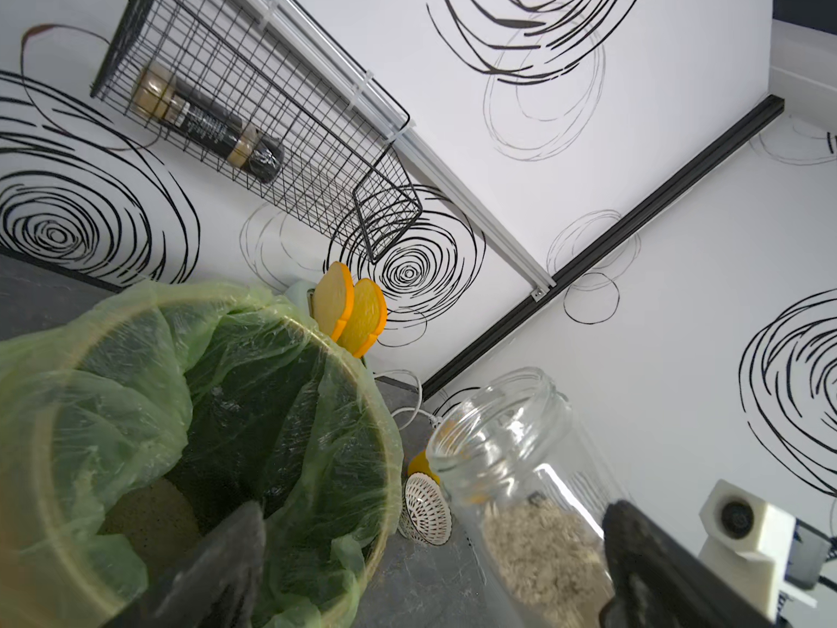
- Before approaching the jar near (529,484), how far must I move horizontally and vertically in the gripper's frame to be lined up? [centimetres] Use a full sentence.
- It's 4.4 cm right and 5.5 cm down in the gripper's frame.
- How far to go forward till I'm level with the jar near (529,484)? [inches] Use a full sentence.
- Along the tool axis, the jar near (529,484) sits beyond the tool tip by 2.0 in.
